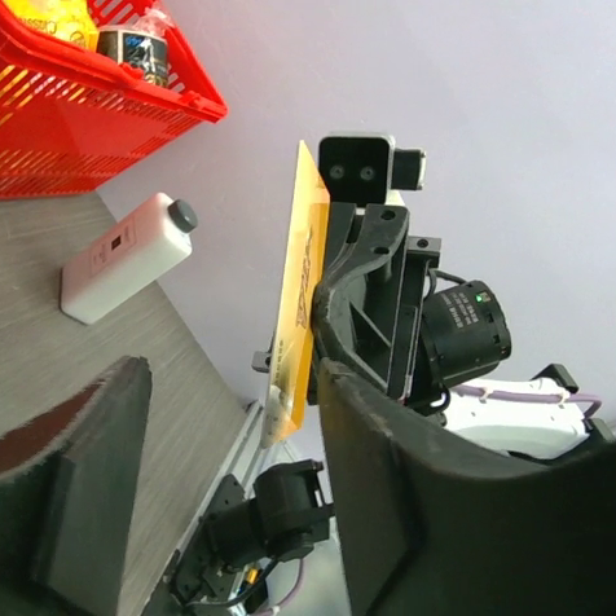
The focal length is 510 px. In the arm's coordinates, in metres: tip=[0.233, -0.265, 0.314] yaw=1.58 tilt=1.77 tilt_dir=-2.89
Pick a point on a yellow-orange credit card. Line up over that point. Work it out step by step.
Yellow-orange credit card: pixel (289, 375)
Spot straight below the gripper: (231, 370)
Offset right in the image ≈ 0.014 m
Offset up in the image ≈ 0.002 m
Image right, in the arm's axes = (cos(yaw), sin(yaw)) = (cos(1.58), sin(1.58)) = (-0.009, 1.000)
Image up, in the arm's axes = (-sin(yaw), cos(yaw)) = (-1.000, -0.009)
Move = offset right × image right + offset up × image up = 0.014 × (-0.009, 1.000) + 0.002 × (-1.000, -0.009) = (-0.002, 0.014) m
Target = tip + move = (0.233, -0.265) + (-0.002, 0.014) = (0.231, -0.251) m
Distance to move = √((-0.002)² + 0.014²) = 0.014 m
Lined up already (within 0.02 m)? 0.014 < 0.02, so yes
